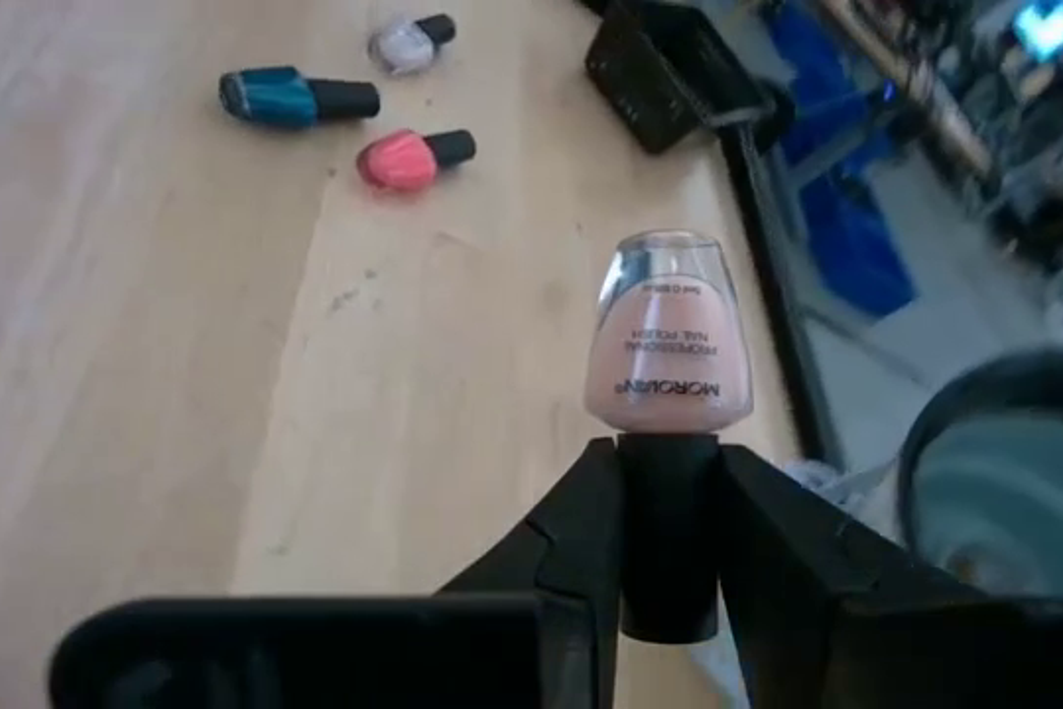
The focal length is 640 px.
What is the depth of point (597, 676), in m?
0.063
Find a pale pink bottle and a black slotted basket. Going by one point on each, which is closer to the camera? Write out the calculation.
Pale pink bottle: pixel (668, 361), depth ≈ 9.6 cm
Black slotted basket: pixel (668, 75), depth ≈ 41.7 cm
Comparison: 9.6 < 41.7
Closer to the camera: pale pink bottle
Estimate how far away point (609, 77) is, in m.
0.441
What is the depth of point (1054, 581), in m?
0.252
